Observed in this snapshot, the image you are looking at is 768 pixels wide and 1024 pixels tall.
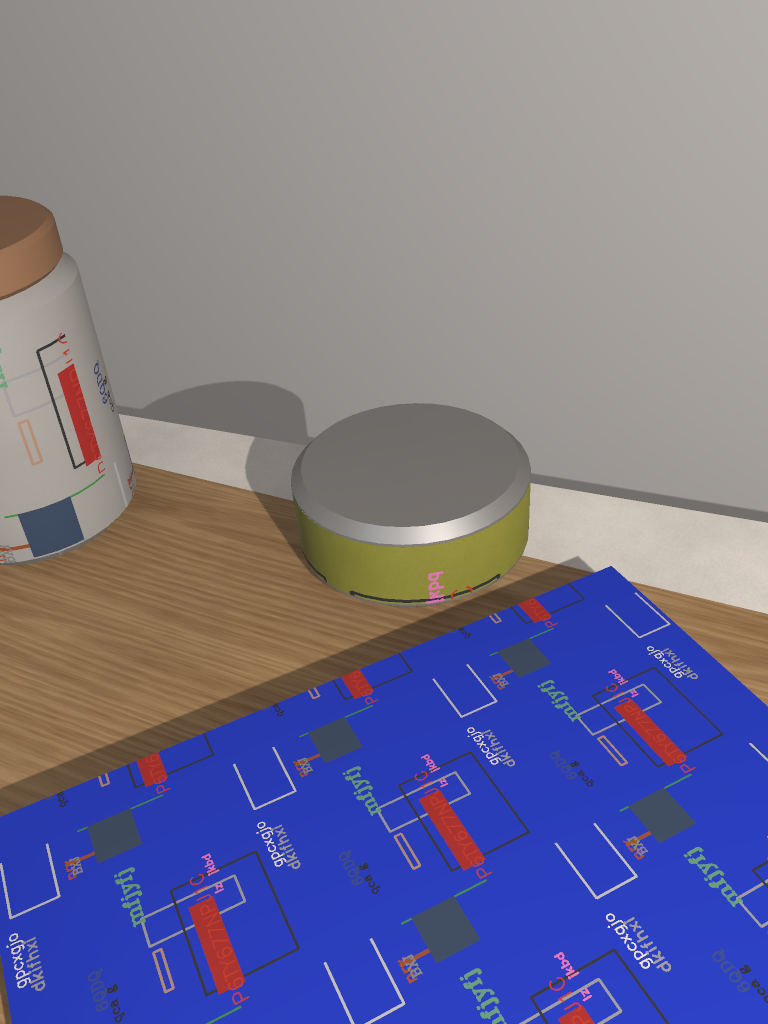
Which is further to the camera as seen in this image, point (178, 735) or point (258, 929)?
point (178, 735)

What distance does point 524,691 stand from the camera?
0.27 meters

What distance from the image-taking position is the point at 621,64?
1.697 ft

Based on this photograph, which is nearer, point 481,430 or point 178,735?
point 178,735

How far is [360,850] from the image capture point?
0.23 metres

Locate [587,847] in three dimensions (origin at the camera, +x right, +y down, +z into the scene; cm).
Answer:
(5.0, 8.3, 23.0)

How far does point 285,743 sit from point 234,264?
19.83 inches

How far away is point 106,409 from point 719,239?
386mm

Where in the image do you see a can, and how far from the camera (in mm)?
[412,504], 308 mm

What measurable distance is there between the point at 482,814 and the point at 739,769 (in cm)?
6.9

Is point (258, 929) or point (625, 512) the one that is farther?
point (625, 512)

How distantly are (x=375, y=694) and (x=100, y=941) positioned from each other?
9.7 cm

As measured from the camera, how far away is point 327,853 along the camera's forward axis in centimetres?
23.3

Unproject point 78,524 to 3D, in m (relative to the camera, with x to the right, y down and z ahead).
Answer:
(-0.113, 0.005, 0.346)

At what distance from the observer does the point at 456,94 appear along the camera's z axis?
1.836 feet

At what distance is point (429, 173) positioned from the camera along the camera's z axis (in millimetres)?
595

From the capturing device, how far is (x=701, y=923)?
0.697 ft

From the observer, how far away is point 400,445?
13.25 inches
